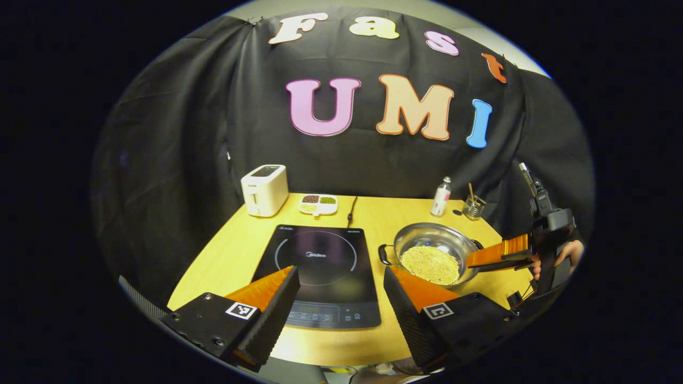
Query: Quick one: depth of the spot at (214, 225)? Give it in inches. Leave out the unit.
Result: 27.2
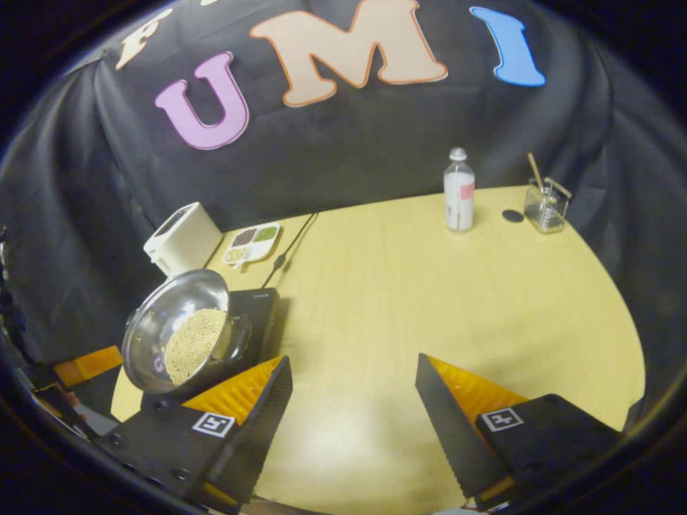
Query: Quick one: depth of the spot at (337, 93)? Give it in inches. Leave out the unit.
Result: 16.8
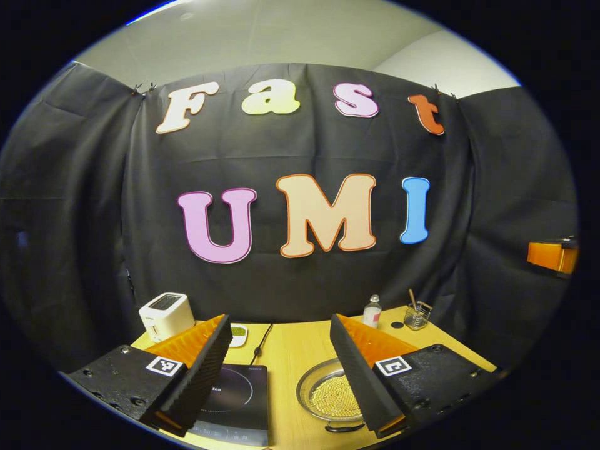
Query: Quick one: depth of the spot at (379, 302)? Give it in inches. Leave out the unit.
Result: 28.4
